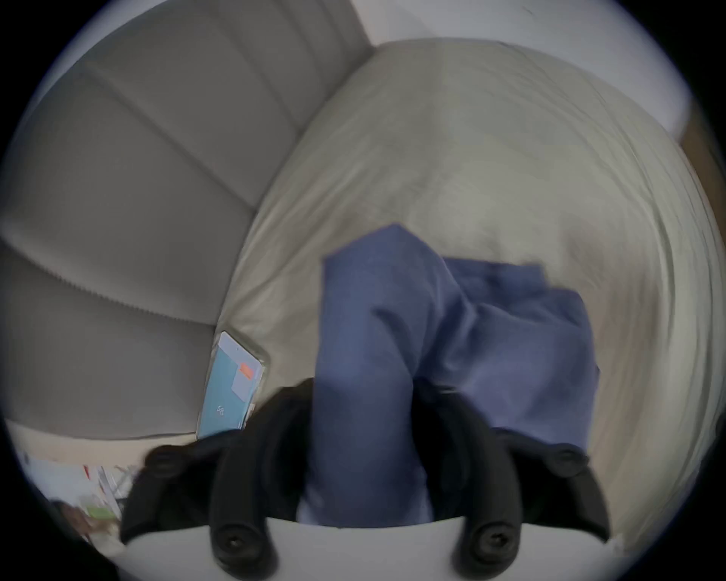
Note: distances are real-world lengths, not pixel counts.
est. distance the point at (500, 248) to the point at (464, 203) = 5.3 centimeters
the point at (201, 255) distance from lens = 19.2 centimeters
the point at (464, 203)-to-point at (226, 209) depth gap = 4.0 centimeters
